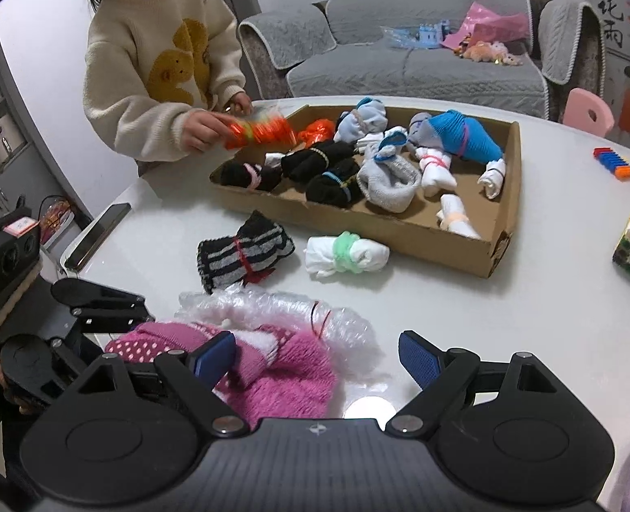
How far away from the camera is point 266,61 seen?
1264 millimetres

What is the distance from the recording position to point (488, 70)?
2.660ft

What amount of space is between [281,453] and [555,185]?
370 mm

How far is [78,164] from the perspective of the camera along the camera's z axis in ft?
3.590

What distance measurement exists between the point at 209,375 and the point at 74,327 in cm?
13.8

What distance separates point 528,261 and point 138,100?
562mm

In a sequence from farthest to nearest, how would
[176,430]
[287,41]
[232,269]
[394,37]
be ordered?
[287,41], [394,37], [232,269], [176,430]

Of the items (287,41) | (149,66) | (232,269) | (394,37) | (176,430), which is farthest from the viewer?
(287,41)

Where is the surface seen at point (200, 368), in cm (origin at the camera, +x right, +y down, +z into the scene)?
(-4.3, 4.2, 10.2)

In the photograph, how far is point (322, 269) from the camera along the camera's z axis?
0.245 m

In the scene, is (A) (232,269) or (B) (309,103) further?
(B) (309,103)

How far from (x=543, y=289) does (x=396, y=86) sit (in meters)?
1.095

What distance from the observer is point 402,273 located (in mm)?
236

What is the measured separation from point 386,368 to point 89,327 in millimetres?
218

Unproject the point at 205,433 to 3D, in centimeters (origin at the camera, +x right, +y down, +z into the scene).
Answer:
(-2.2, 3.6, 5.1)

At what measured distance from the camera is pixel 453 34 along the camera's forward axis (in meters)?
1.036

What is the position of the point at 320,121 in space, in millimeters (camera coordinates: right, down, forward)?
(7, -188, 395)

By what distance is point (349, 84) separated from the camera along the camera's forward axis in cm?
113.1

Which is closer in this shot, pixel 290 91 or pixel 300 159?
pixel 300 159

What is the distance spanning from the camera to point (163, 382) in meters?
0.077

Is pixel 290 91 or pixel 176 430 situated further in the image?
pixel 290 91

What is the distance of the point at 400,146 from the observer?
277 mm
